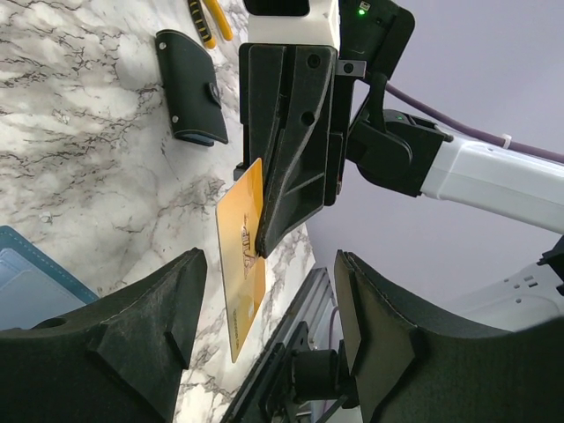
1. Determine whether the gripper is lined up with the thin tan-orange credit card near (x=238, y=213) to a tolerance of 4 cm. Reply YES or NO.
YES
